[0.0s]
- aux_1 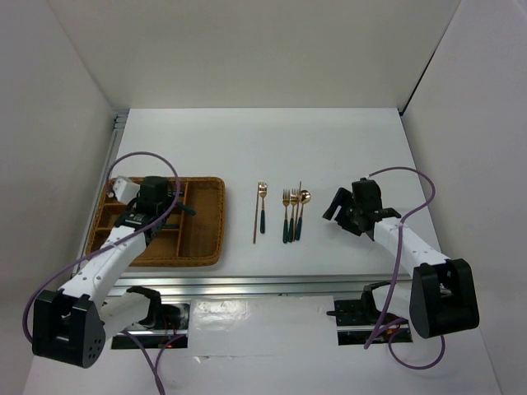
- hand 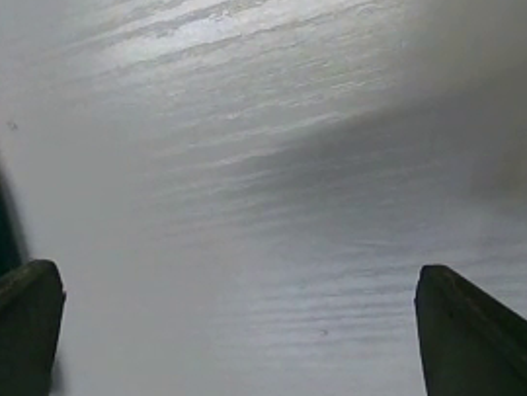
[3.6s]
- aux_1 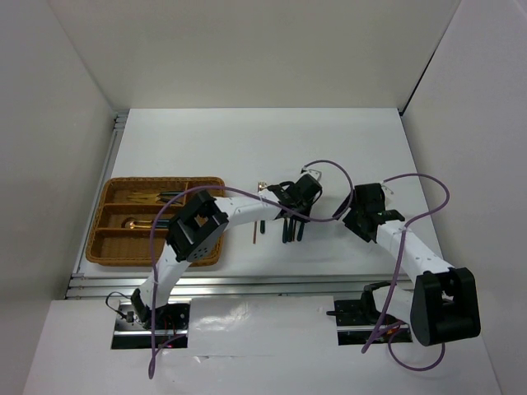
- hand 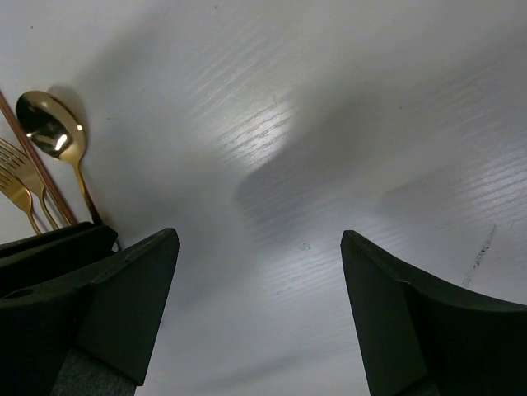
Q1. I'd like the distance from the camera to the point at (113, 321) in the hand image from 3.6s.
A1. ~9.1 centimeters

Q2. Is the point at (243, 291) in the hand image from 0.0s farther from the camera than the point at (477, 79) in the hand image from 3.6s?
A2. yep

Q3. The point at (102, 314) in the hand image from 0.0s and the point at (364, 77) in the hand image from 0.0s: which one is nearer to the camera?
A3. the point at (364, 77) in the hand image from 0.0s

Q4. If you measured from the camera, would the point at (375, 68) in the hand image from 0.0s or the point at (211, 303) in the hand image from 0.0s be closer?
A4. the point at (375, 68) in the hand image from 0.0s

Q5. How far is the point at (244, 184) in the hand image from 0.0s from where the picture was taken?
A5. ~18.8 centimeters

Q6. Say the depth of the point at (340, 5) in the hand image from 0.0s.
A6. ~16.2 centimeters

